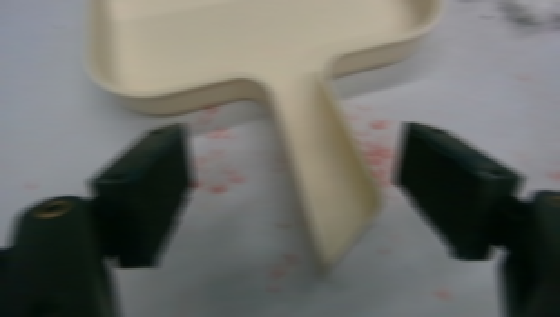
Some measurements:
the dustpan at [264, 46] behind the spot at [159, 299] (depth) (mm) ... 50
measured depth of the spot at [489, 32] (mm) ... 157
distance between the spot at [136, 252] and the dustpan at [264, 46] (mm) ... 123
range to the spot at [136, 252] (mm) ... 68
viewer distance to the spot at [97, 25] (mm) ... 151
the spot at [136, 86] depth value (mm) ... 145
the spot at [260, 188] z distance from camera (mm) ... 122
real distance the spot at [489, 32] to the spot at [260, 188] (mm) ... 153
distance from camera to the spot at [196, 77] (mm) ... 147
